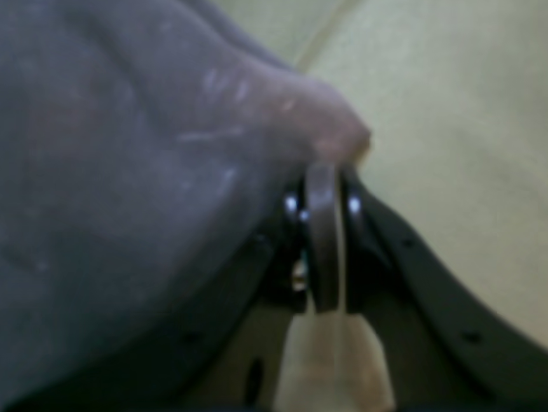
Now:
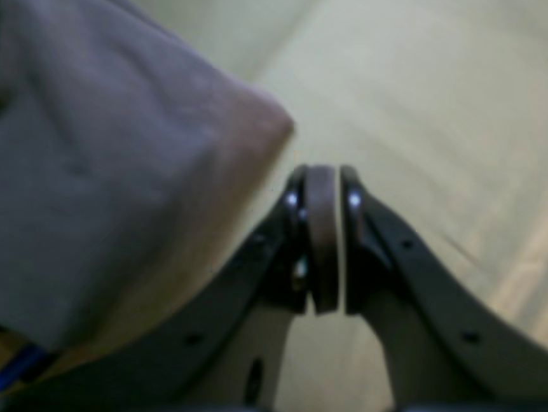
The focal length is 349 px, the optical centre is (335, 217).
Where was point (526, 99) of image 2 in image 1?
out of view
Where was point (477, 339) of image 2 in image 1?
on the gripper
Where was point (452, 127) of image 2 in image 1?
out of view
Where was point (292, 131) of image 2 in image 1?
[360, 145]
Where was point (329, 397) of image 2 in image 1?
out of view
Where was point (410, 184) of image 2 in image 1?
out of view
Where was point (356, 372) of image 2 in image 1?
out of view
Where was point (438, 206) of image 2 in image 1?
out of view
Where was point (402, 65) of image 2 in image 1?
out of view
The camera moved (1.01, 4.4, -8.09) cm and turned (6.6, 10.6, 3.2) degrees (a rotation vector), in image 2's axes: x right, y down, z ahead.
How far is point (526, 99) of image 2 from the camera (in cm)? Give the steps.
Match in image 1: out of view, so can't triangulate
Depth by eye ≈ 25.1 cm
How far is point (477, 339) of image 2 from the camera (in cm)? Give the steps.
Match in image 1: it moves with the camera, so can't triangulate
Depth by eye ≈ 5.7 cm
